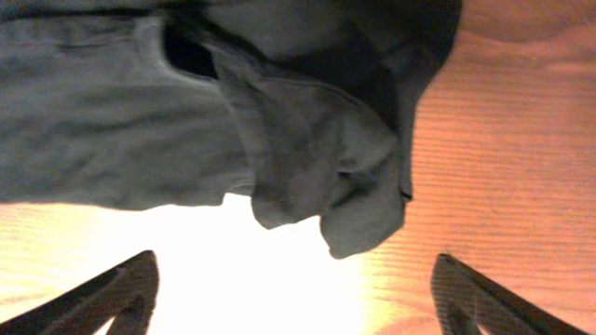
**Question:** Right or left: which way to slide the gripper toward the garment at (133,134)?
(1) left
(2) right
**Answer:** 1

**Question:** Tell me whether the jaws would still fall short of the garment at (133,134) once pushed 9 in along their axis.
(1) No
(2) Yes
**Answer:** 1

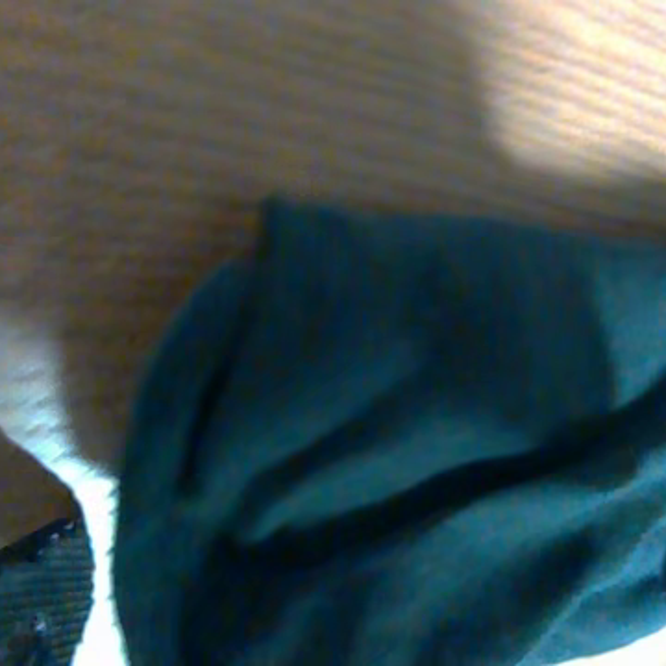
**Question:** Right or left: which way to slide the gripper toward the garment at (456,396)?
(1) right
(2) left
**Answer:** 1

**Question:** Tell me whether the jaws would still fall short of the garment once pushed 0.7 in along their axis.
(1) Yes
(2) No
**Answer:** 1

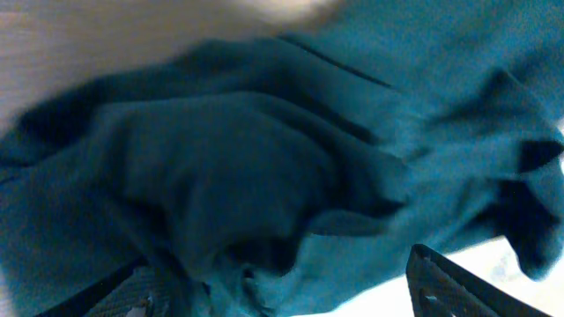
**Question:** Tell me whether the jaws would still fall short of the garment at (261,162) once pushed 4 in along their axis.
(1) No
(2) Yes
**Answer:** 1

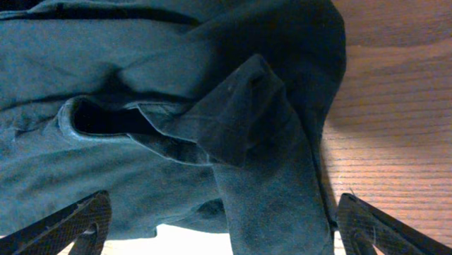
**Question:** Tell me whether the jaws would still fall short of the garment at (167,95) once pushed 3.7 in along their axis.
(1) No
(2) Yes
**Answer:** 1

